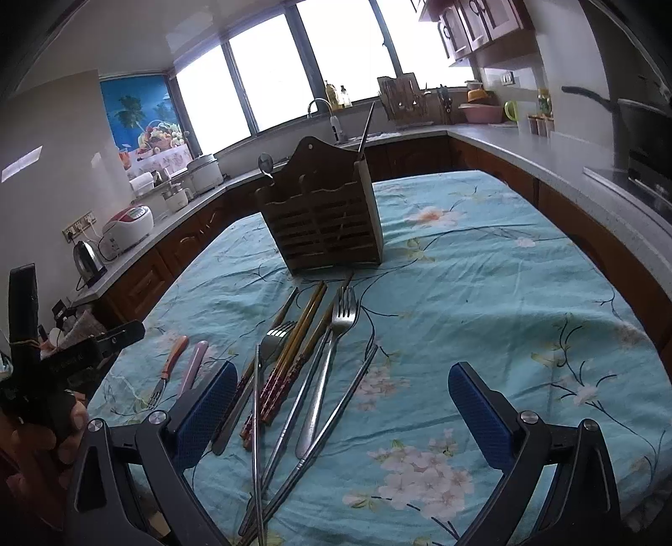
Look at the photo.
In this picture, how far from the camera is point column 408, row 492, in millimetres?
122
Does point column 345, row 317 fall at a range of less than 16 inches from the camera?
yep
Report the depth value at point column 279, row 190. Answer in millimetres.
362
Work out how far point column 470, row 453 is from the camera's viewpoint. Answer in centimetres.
13.1
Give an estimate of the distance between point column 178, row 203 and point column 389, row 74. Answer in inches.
74.2
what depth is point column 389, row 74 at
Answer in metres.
1.502
